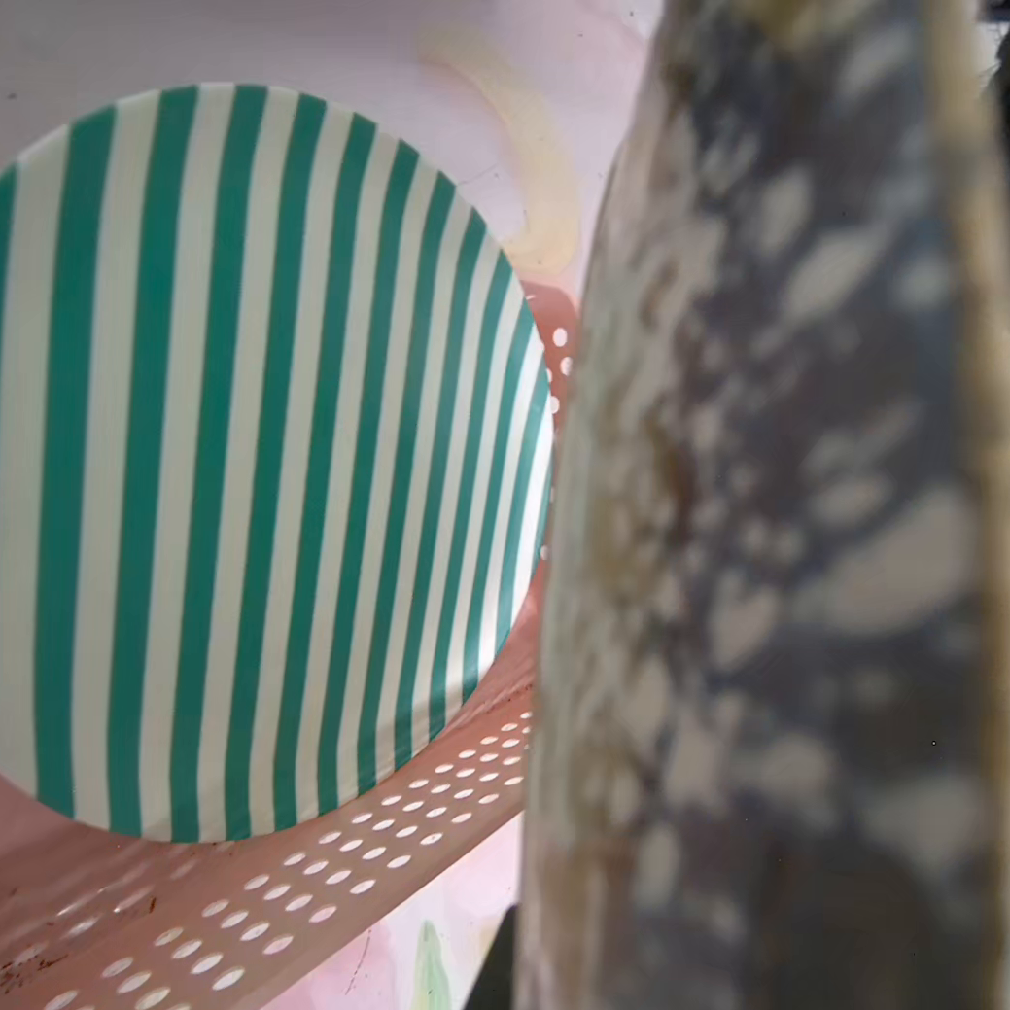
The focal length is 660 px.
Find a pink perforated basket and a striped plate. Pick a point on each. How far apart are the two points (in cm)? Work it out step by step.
Pink perforated basket: at (84, 950), depth ≈ 21.2 cm
Striped plate: at (213, 435), depth ≈ 20.9 cm
Difference in the image plane ≈ 16.2 cm
Depth difference = 21.2 − 20.9 = 0.3 cm
Straight-line distance = √(difference in the image plane² + depth difference²) = √(16.2² + 0.3²) = 16.2 cm
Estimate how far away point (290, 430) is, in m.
0.229
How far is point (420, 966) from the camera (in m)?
0.304
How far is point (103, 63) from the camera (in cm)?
25.6
